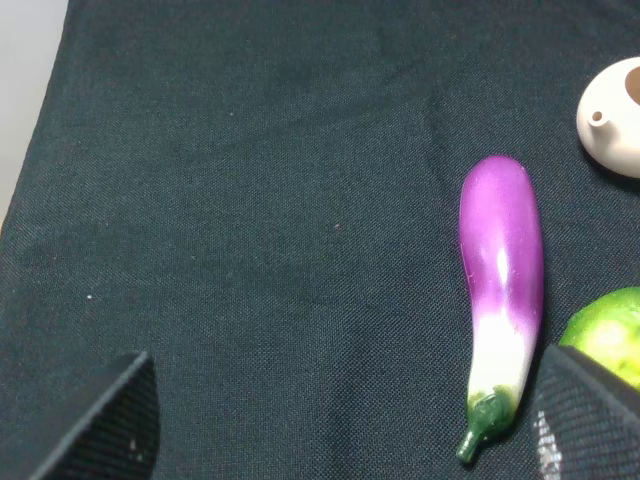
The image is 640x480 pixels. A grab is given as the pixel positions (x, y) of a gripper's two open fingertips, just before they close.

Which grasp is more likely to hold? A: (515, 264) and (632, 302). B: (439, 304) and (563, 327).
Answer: B

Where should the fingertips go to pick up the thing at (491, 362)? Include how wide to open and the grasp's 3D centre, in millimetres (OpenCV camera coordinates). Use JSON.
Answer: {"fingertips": [[446, 293], [555, 303]], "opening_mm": 66, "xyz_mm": [112, 38, 378]}

